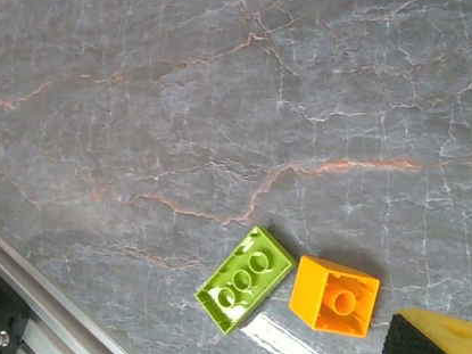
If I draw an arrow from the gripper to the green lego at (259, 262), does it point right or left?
right

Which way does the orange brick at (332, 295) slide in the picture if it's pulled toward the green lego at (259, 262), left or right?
left

